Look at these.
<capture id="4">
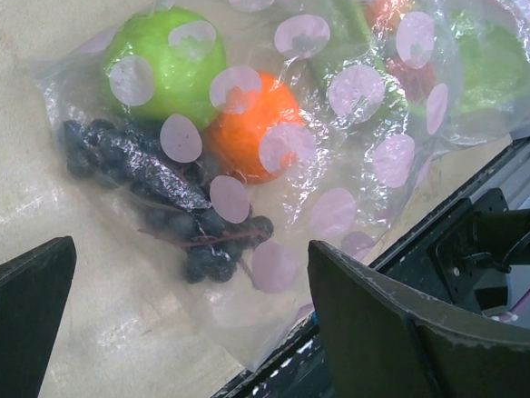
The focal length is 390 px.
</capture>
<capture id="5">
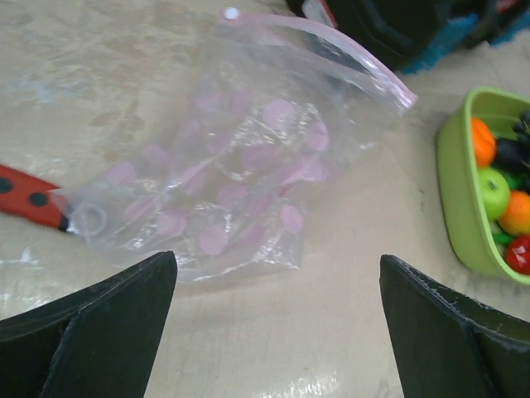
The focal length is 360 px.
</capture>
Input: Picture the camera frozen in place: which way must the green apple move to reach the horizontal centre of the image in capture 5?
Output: left
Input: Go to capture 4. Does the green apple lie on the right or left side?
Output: left
